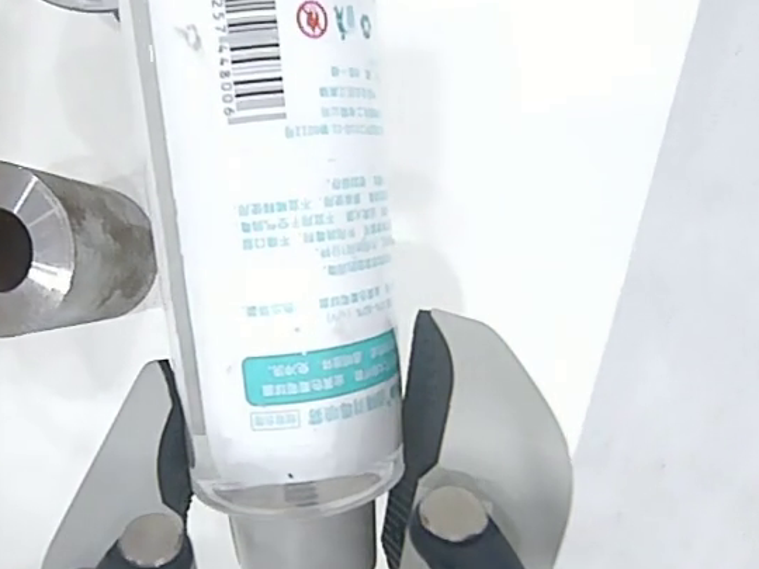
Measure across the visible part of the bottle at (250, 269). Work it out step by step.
Physical size ≈ 3.4 cm
Edges: (165, 279), (391, 255)
Size in the image = sqrt((391 - 165)^2 + (279 - 255)^2) = 227 px
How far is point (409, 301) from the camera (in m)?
0.186
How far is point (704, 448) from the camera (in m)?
0.698
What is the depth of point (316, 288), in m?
0.096
